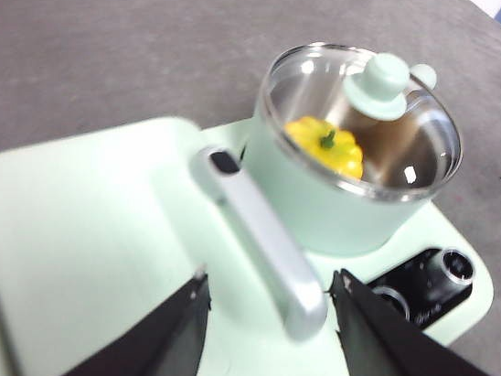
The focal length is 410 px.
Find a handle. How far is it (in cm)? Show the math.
Pixel: (228, 184)
Edge pixels: (208, 148), (318, 330)
Span in pixels = √((318 - 208)² + (330 - 148)²) = 213 px
Real span ≈ 13.4 cm
Distance from the camera = focal length × real span / span in pixels = 410 × 13.4 / 213 = 25.8 cm
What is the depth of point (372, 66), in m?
0.279
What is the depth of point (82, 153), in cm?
29.3
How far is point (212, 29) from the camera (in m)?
0.570
